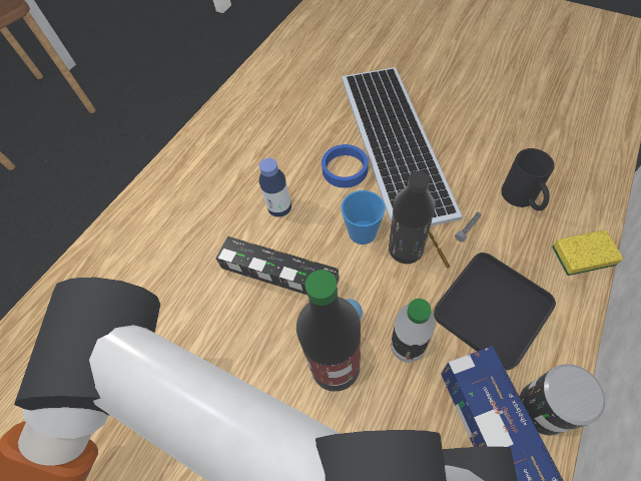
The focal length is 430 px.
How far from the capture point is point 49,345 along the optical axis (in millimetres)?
366

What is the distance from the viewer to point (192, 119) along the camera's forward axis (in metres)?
0.968

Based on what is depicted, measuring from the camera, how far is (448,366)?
0.595m

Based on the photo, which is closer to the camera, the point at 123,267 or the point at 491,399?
the point at 491,399

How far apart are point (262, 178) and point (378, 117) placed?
1.061ft

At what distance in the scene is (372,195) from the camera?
73.8cm

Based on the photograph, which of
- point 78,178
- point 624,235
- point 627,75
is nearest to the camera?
point 627,75

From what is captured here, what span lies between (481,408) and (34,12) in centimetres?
219.7

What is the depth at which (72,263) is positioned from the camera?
0.801m

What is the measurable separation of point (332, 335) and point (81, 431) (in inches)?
9.61

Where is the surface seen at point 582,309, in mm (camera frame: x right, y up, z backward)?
(432, -113, -678)

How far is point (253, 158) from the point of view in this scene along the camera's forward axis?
2.943 ft

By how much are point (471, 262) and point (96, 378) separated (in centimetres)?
57.3

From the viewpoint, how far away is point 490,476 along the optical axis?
37.8cm

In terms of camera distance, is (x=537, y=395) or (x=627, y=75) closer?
(x=537, y=395)

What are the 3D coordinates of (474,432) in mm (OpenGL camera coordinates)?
(208, -260, -568)

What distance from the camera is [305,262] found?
28.24 inches
